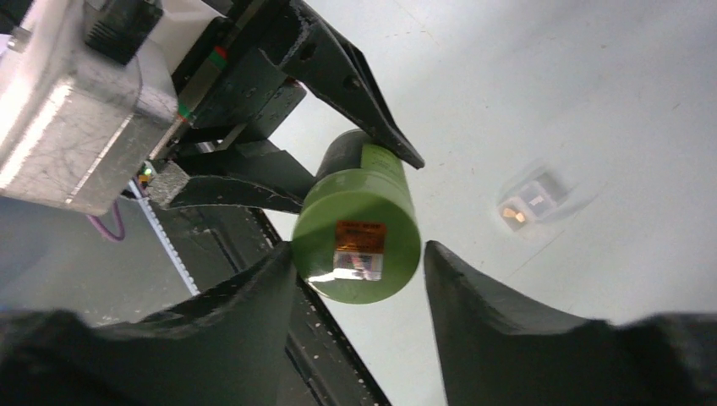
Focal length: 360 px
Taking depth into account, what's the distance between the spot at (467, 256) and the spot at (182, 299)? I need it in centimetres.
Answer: roughly 37.4 cm
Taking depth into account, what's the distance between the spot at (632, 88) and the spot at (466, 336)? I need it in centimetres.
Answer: roughly 46.8 cm
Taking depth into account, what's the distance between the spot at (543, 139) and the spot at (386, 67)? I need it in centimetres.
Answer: roughly 21.3 cm
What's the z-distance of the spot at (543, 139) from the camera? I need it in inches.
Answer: roughly 16.9 in
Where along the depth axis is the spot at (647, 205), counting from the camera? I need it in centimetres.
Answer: roughly 40.2 cm
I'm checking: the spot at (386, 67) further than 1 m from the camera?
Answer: no
